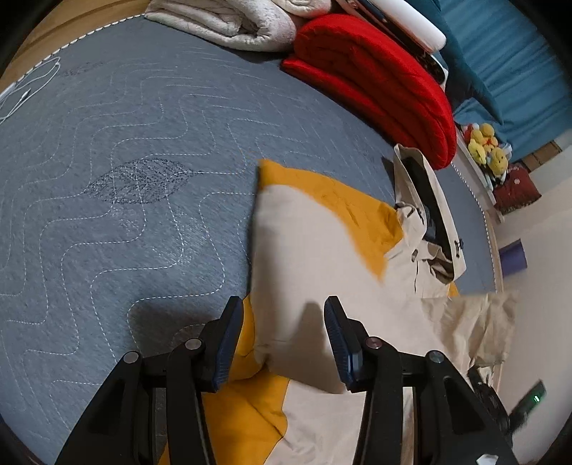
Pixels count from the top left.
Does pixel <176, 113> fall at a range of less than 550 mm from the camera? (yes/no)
yes
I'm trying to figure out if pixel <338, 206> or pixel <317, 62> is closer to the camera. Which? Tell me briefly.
Measured from the camera, the closer of pixel <338, 206> and pixel <317, 62> is pixel <338, 206>.
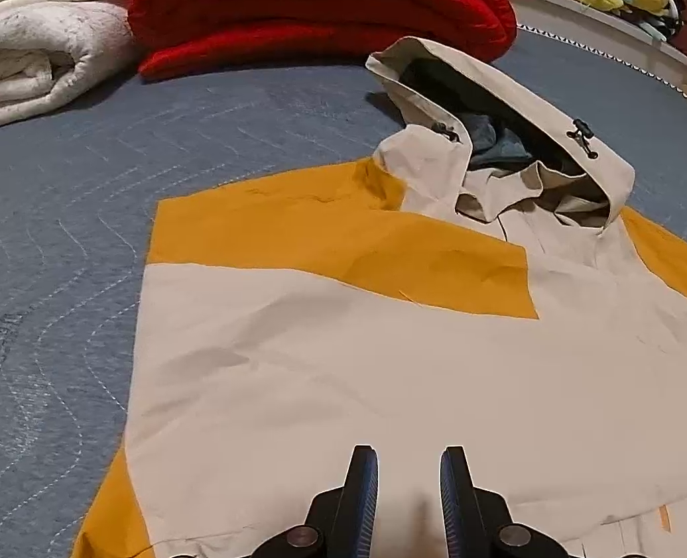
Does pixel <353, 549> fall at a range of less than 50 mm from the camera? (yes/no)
no
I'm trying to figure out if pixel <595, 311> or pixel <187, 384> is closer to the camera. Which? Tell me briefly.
Measured from the camera, the closer of pixel <595, 311> and pixel <187, 384> is pixel <187, 384>.
